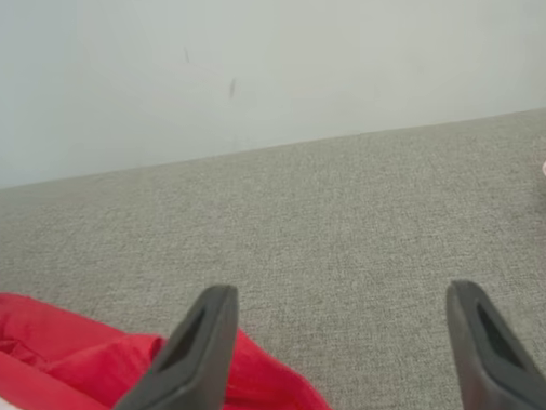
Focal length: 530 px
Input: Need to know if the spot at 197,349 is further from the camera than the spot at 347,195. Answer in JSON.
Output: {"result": false}
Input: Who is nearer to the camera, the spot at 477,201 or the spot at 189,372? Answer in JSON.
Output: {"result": "spot at 189,372"}
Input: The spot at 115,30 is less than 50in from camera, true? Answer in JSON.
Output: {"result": true}
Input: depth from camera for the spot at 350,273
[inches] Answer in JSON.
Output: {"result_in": 8.8}
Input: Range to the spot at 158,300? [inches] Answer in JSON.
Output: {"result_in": 9.2}
